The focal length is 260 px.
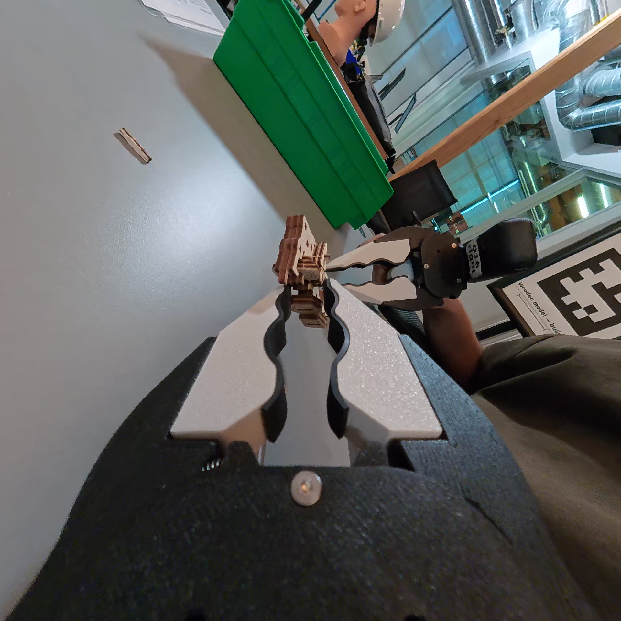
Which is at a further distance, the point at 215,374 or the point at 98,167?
the point at 98,167

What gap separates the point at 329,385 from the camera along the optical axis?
0.719 ft

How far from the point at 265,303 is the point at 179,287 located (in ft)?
0.217

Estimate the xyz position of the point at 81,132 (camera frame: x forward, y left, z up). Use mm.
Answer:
(142, 125, 97)

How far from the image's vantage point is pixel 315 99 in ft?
1.050

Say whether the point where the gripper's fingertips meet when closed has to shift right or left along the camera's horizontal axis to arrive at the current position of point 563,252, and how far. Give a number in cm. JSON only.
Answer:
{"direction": "right", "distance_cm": 60.7}

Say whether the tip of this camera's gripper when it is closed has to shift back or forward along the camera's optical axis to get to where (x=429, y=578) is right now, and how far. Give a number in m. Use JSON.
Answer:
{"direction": "back", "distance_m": 0.113}

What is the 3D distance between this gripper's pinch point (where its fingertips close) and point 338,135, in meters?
0.284

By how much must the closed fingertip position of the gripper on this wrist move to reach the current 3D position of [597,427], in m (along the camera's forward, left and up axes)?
(0.070, -0.246, -0.115)

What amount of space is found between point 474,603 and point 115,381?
12.5 cm

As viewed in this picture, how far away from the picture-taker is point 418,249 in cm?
29.0

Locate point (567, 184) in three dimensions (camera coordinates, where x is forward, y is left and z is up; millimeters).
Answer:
(2992, -2947, 1447)

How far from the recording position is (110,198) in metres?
0.139

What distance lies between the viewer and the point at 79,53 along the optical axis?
164mm

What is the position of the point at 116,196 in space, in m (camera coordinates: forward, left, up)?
(0.142, 0.106, 0.062)

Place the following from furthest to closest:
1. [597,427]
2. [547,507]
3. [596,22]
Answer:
1. [596,22]
2. [597,427]
3. [547,507]

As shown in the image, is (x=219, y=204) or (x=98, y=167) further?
(x=219, y=204)

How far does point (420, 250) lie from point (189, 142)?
24.3cm

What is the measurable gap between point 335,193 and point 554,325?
0.619m

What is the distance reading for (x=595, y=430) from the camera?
0.223m

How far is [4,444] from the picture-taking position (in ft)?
0.256

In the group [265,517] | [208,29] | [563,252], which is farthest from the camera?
[563,252]

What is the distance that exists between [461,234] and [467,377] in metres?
4.186

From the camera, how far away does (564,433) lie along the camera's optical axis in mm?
235

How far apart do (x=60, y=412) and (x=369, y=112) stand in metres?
1.726

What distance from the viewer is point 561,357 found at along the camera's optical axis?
302 mm
